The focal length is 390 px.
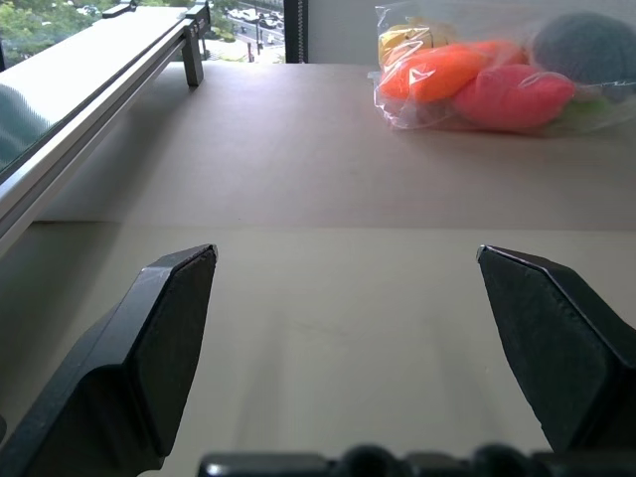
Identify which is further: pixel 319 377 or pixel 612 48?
pixel 612 48

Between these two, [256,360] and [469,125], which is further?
[469,125]

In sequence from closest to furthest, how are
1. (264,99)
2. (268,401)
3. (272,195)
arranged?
(268,401) → (272,195) → (264,99)

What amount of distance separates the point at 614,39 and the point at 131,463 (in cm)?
43.6

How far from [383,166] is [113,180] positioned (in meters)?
0.20

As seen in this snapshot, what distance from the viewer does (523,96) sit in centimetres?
32.0

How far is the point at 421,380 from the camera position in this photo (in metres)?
0.16

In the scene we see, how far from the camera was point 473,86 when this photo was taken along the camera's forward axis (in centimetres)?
32.8

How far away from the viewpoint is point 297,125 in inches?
14.53

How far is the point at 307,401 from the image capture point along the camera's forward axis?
0.15m

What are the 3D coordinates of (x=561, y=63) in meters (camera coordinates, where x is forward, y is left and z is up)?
(0.330, -0.211, 0.154)

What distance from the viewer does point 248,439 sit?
0.14 m

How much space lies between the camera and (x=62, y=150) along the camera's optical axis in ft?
0.64

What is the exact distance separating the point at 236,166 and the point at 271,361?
0.18 meters

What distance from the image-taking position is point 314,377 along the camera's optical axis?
162 millimetres

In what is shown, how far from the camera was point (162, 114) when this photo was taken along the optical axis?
38.0cm

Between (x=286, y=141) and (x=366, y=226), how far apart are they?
0.14m

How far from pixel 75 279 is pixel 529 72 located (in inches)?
14.29

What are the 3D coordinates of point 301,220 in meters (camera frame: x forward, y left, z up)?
(0.249, 0.010, 0.014)

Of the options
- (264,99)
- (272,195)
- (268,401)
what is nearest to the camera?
(268,401)

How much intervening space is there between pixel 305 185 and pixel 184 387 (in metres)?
0.22

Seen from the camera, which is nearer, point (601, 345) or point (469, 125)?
point (601, 345)

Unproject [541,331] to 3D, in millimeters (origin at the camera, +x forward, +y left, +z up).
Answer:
(77, -44, -18)
